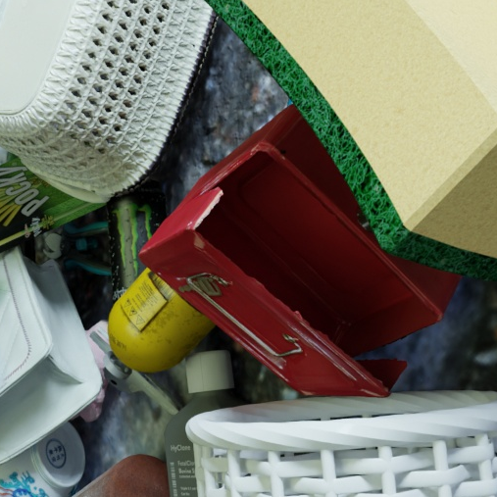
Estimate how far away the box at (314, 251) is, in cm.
56.7
